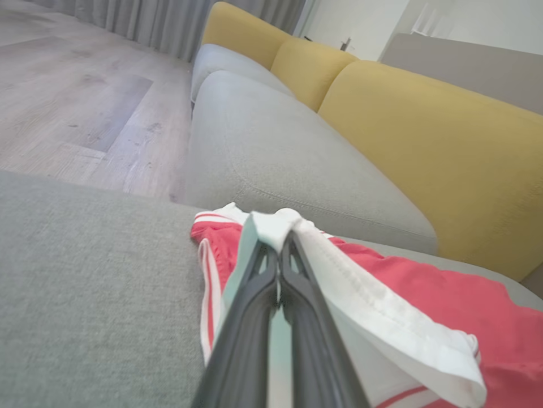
Q1. Quick one: pixel column 235, row 325 or pixel column 21, row 125, which is farther out from the camera?
[A] pixel column 235, row 325 [B] pixel column 21, row 125
A1. [B] pixel column 21, row 125

Q2. Estimate the camera's range to pixel column 111, row 29.
[A] 107 centimeters [B] 66 centimeters [C] 173 centimeters [D] 281 centimeters
A2. [D] 281 centimeters

Q3. Do you think pixel column 133, row 89 or pixel column 137, row 130 is closer to the camera?
[A] pixel column 133, row 89 [B] pixel column 137, row 130
A3. [B] pixel column 137, row 130

Q4. Camera distance of pixel column 133, row 149?
[A] 63 centimeters [B] 106 centimeters
A4. [B] 106 centimeters

Q5. Estimate depth: pixel column 259, row 331.
[A] 12 centimeters [B] 23 centimeters [C] 7 centimeters [D] 3 centimeters
A5. [C] 7 centimeters

Q6. How far would I have to move to get from pixel column 133, row 89 to pixel column 137, row 130 in a straight line?
[A] 58 centimeters [B] 88 centimeters
A6. [A] 58 centimeters

Q7. What's the distance between pixel column 21, row 125 and pixel column 235, row 325?
[A] 245 centimeters [B] 120 centimeters [C] 351 centimeters [D] 172 centimeters
A7. [B] 120 centimeters

